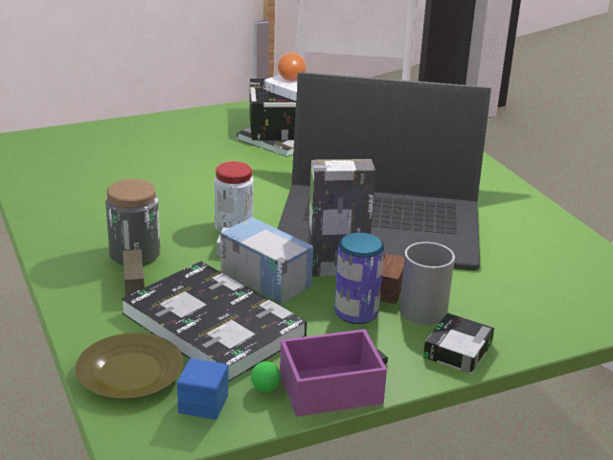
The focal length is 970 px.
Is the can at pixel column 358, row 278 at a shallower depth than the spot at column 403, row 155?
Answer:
Yes
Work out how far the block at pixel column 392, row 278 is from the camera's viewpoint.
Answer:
Looks like 1.46 m.
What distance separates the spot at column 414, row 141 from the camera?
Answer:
The depth is 1.74 m.
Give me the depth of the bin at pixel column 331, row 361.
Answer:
It's 1.33 m away.
